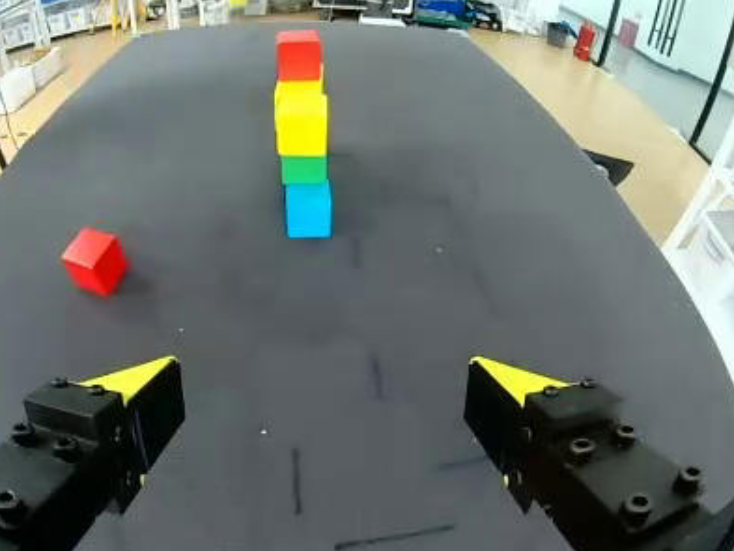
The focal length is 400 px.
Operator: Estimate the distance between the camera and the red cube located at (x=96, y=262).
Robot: 8.2 inches.
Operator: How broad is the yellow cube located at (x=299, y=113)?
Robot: 1.2 inches.
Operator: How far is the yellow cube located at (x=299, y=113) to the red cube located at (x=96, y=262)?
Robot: 6.1 inches.
